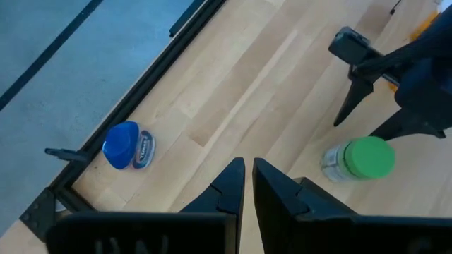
The breadth of the green cap is about 4.9 centimetres.
